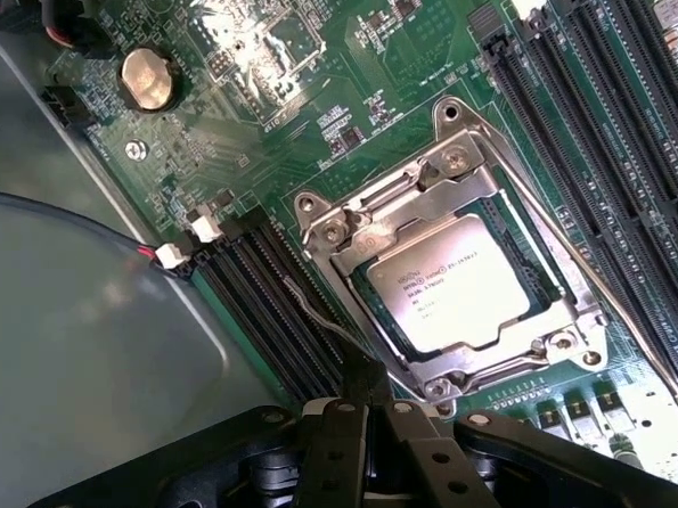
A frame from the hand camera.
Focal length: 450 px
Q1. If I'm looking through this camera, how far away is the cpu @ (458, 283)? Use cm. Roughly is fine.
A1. About 15 centimeters.

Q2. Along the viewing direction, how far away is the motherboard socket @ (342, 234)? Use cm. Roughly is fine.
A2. About 15 centimeters.

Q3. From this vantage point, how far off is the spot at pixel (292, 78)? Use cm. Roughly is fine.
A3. About 15 centimeters.

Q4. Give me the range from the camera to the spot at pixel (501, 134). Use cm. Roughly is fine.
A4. About 13 centimeters.

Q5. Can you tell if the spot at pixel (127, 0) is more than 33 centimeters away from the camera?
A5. No.

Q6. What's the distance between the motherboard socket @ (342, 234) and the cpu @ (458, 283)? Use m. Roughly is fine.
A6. About 0.04 meters.

